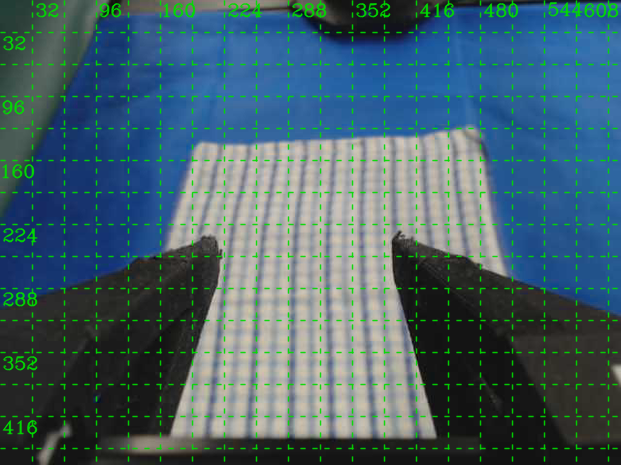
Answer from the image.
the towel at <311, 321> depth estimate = 448 mm
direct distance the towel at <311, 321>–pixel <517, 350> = 362 mm
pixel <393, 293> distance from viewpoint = 458 mm
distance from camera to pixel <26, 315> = 101 mm
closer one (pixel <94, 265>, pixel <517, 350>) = pixel <517, 350>
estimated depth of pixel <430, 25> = 681 mm
